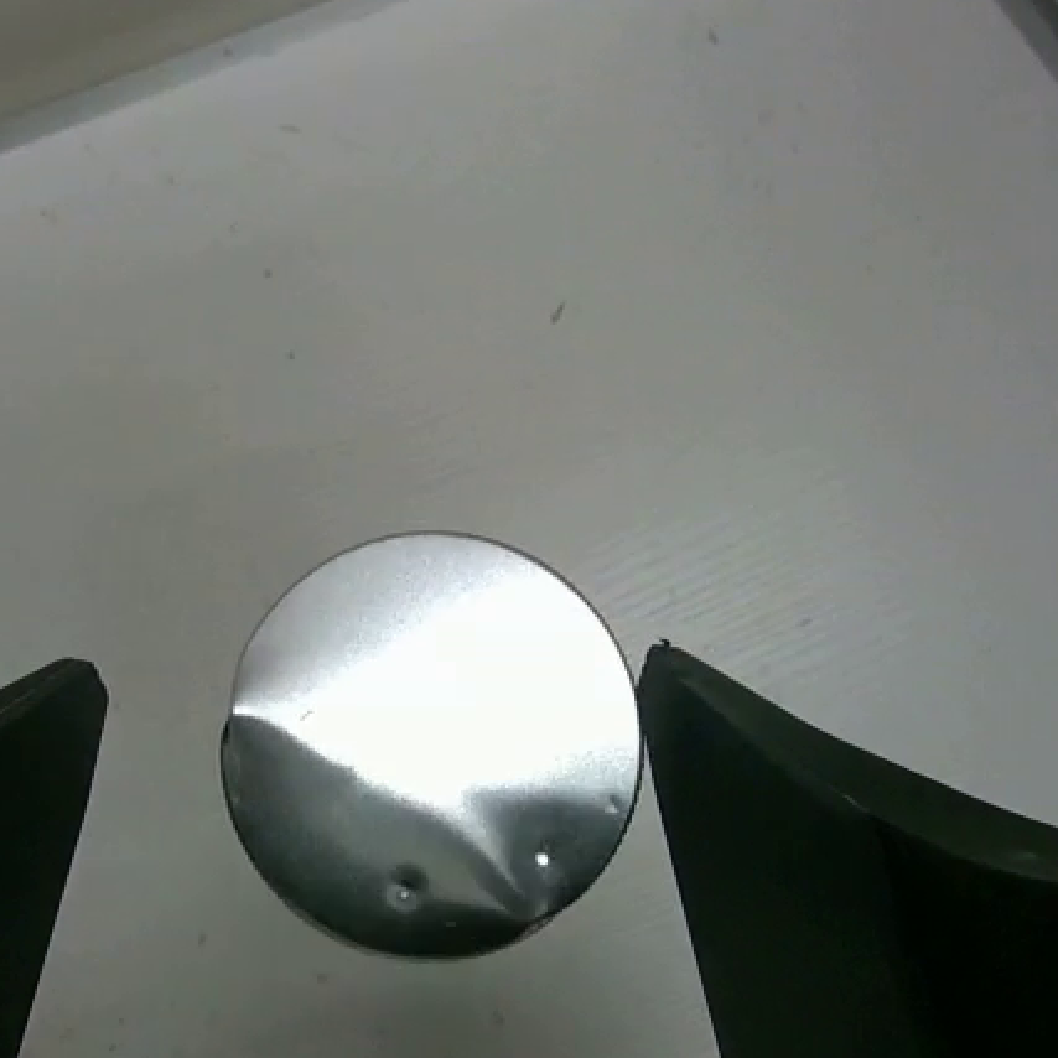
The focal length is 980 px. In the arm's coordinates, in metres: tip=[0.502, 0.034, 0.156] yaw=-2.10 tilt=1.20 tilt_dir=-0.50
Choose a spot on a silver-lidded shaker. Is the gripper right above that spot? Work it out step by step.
Silver-lidded shaker: pixel (434, 742)
Going straight down, the gripper lands at: (368, 677)
Offset right in the picture ≈ 0.011 m
Offset up in the picture ≈ -0.012 m
Picture right, in the arm's axes = (cos(yaw), sin(yaw)) = (cos(-2.10), sin(-2.10)) = (-0.505, -0.863)
Picture up, in the arm's axes = (-sin(yaw), cos(yaw)) = (0.863, -0.505)
Move = offset right × picture right + offset up × picture up = 0.011 × (-0.505, -0.863) + (-0.012) × (0.863, -0.505) = (-0.016, -0.003) m
Target = tip + move = (0.502, 0.034) + (-0.016, -0.003) = (0.486, 0.031) m
Length of the move = √((-0.016)² + (-0.003)²) = 0.016 m
Lined up (within 0.02 m)? 0.016 < 0.02, so yes
